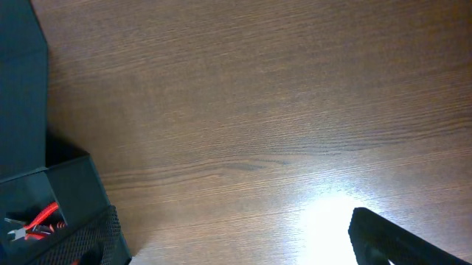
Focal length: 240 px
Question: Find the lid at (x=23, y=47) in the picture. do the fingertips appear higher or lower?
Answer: The fingertips are lower in the picture.

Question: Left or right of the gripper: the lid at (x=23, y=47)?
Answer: I'm going with left.

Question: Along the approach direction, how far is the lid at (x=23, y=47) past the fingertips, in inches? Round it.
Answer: About 11 inches.

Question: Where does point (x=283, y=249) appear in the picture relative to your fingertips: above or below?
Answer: In the picture, point (x=283, y=249) is below the fingertips.

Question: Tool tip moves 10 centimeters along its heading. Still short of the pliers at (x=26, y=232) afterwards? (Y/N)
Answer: Y.

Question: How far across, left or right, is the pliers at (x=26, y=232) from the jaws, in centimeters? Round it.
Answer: It's 31 centimeters left.

